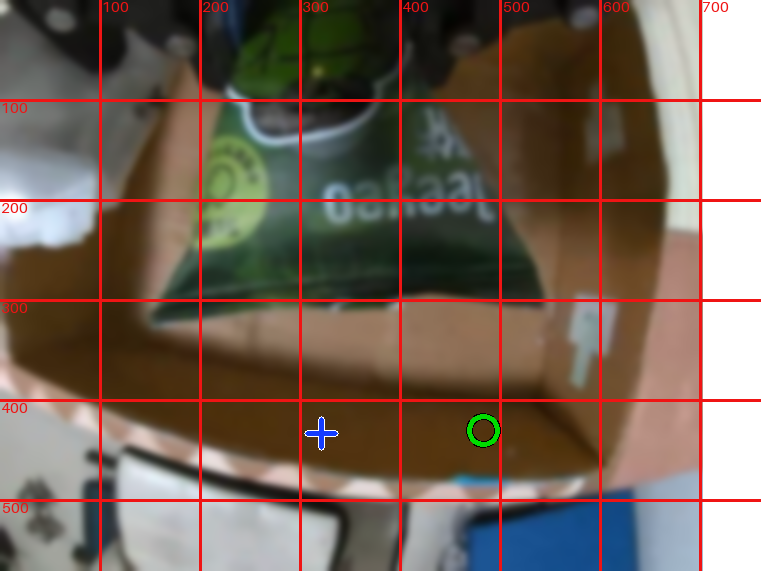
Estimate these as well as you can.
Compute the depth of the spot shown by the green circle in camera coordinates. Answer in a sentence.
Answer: I'd estimate 198 mm.
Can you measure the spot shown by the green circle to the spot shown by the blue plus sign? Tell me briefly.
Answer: Around 85 mm.
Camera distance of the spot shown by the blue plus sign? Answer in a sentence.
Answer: I'd estimate 183 mm.
